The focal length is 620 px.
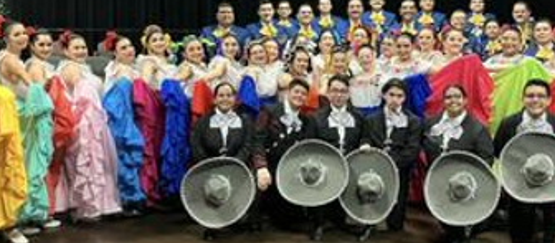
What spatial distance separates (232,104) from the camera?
421cm

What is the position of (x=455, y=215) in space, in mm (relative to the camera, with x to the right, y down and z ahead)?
(1022, 540, 3556)

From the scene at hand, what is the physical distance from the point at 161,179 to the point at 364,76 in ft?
5.60

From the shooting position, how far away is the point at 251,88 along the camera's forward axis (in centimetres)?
461

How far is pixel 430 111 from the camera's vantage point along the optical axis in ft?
15.4

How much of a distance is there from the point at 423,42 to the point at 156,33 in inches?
85.3

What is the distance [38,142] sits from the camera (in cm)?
402

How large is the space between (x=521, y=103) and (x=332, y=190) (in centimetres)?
172

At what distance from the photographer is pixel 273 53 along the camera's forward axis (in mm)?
4811

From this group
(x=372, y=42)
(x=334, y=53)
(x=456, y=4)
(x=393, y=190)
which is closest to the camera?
(x=393, y=190)

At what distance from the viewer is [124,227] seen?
440cm

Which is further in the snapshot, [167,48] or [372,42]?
[372,42]

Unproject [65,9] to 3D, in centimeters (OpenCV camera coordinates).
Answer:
(-375, -199, 1094)

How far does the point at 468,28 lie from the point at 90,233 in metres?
4.67

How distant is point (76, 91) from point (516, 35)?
3354 millimetres

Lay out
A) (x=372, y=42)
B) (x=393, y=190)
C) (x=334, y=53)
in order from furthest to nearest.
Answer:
(x=372, y=42), (x=334, y=53), (x=393, y=190)

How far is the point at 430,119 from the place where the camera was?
4.07m

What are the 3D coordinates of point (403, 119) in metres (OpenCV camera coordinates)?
(0.83, -0.01, 4.05)

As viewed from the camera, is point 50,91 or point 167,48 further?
point 167,48

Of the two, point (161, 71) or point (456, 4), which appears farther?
point (456, 4)

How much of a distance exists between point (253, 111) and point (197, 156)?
2.03ft

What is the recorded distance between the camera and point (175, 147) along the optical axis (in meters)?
4.61

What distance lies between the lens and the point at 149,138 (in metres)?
4.62
